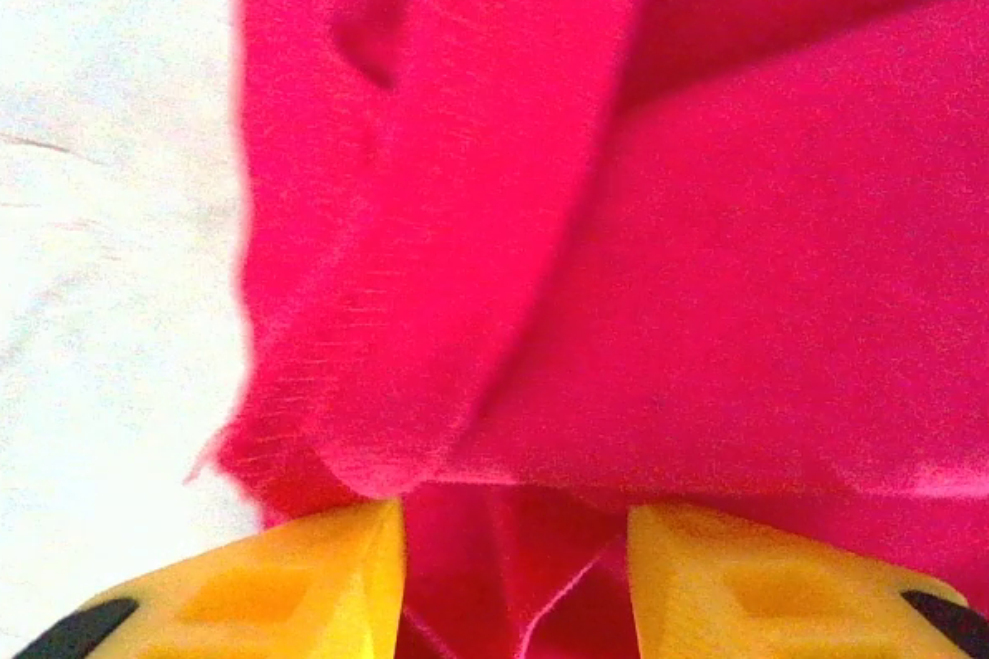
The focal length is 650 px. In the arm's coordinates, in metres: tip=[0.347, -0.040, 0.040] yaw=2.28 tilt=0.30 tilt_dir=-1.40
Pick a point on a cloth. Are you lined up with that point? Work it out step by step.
Cloth: pixel (649, 181)
Going straight down, the gripper lands at: (524, 505)
Error right in the image ≈ 0.015 m
Error up in the image ≈ 0.049 m
Image right, in the arm's axes = (cos(yaw), sin(yaw)) = (cos(2.28), sin(2.28)) = (-0.651, 0.759)
Image up, in the arm's axes = (-sin(yaw), cos(yaw)) = (-0.759, -0.651)
Move = error right * image right + error up * image up = 0.015 * (-0.651, 0.759) + 0.049 * (-0.759, -0.651) = (-0.047, -0.021) m
New position = tip + move = (0.347, -0.040) + (-0.047, -0.021) = (0.300, -0.061) m
Distance to move = sqrt((-0.047)^2 + (-0.021)^2) = 0.051 m
Lined up (within 0.02 m)? 0.051 >= 0.02, so no
